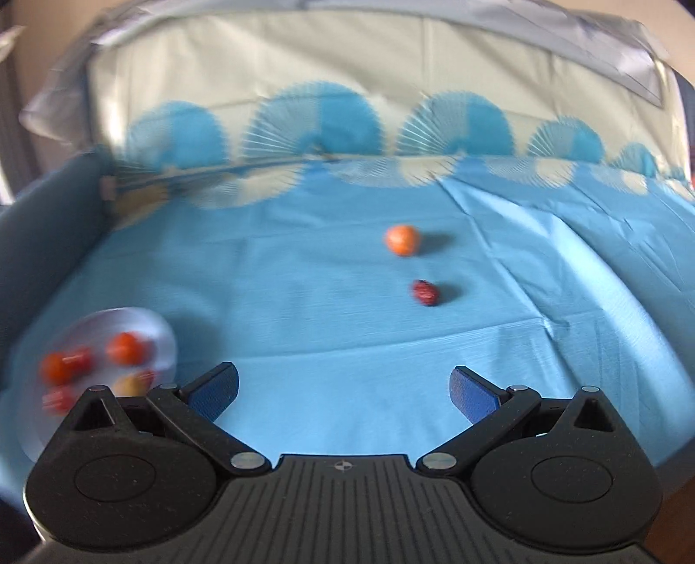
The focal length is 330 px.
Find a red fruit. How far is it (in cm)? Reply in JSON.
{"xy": [425, 292], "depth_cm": 30.9}
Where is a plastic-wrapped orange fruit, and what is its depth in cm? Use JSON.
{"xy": [402, 237], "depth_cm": 36.3}
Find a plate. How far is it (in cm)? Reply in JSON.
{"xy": [95, 329], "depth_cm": 28.5}
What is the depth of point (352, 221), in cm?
44.5
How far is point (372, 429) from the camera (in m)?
0.219
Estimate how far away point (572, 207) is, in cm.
44.8
